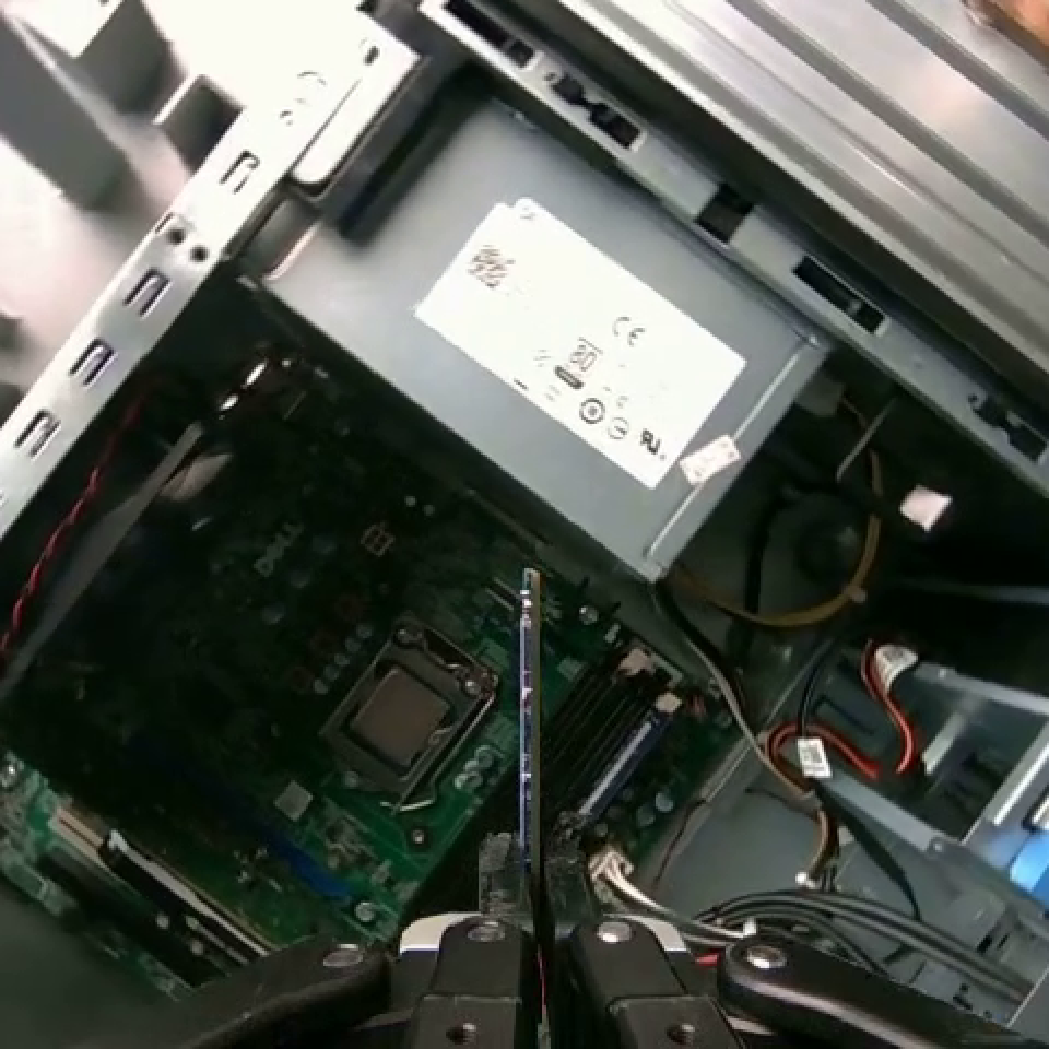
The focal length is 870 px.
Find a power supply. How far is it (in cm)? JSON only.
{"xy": [580, 361], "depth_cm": 22.8}
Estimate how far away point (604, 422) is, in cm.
22.7
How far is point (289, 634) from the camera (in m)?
0.37
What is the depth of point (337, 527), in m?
0.37
